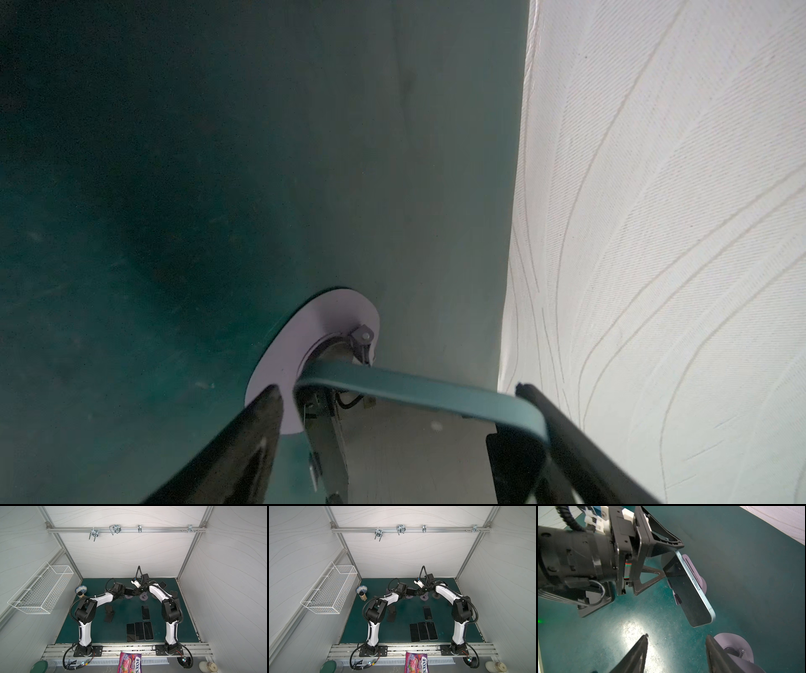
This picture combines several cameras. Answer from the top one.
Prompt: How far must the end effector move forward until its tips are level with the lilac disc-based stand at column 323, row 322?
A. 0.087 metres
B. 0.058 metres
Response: B

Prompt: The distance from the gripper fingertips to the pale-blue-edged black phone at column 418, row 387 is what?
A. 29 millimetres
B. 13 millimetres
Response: A

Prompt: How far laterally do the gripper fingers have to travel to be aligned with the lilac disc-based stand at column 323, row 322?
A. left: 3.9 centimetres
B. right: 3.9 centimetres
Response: A

